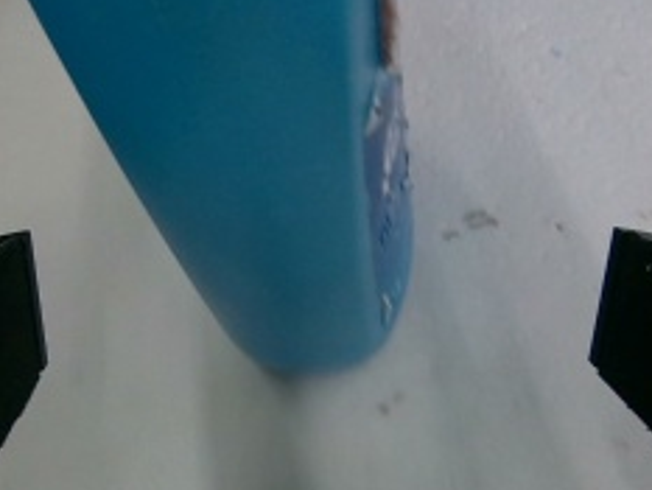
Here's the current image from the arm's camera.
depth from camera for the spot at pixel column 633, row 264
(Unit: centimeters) 9.8 cm
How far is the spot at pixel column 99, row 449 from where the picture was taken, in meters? 0.160 m
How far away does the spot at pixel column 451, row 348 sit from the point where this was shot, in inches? 6.5 in
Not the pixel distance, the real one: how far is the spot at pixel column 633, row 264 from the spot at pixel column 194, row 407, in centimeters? 11.3 cm
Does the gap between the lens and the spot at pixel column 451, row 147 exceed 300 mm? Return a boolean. false
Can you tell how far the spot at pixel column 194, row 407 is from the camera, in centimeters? 16.3 cm
